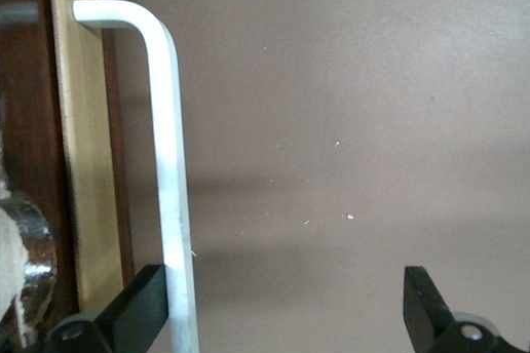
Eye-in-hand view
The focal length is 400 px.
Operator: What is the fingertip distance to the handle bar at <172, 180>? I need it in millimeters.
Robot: 67 millimeters in a straight line.
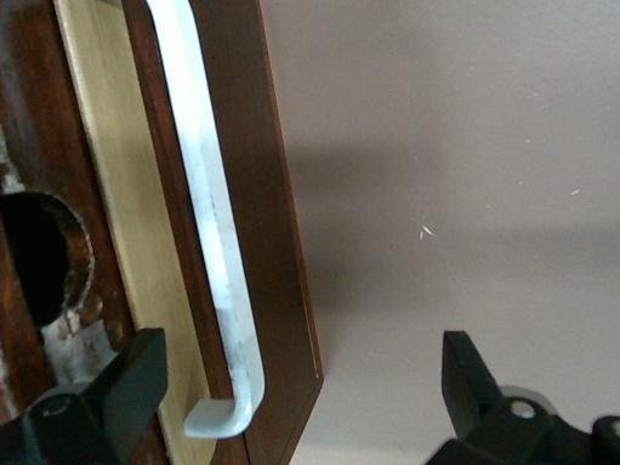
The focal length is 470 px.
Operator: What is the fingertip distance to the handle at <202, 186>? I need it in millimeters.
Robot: 69 millimeters in a straight line.
